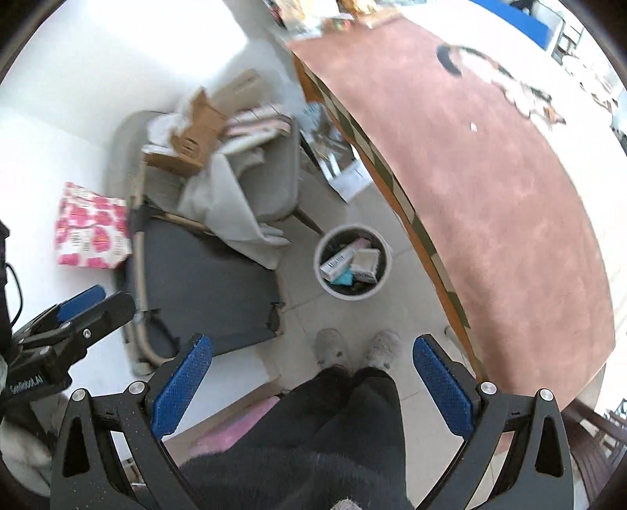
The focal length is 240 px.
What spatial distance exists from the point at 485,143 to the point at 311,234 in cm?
92.6

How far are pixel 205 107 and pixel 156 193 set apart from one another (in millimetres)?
303

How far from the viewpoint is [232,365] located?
2.793 ft

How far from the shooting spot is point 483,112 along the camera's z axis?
0.837ft

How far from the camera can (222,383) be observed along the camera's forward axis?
0.755 meters

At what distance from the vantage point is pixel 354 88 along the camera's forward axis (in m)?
0.332

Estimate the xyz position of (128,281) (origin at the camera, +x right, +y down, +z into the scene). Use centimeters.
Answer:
(-45.5, 4.4, 47.7)

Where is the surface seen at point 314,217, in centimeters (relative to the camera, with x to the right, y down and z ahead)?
(1.9, -22.4, 115.3)

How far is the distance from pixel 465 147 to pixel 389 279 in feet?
2.600

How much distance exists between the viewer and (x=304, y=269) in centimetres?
113.1

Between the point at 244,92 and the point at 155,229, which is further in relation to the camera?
the point at 244,92

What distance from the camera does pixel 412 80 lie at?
299mm

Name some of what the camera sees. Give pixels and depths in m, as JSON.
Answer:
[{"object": "pink table", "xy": [490, 177], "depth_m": 0.250}, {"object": "squarish box", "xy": [365, 264], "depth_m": 0.770}]

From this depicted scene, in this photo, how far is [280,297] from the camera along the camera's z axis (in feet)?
3.775

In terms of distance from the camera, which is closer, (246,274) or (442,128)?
(442,128)

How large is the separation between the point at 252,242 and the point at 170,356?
0.466 meters

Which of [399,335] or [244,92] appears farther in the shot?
[399,335]

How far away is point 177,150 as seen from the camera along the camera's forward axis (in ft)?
1.762
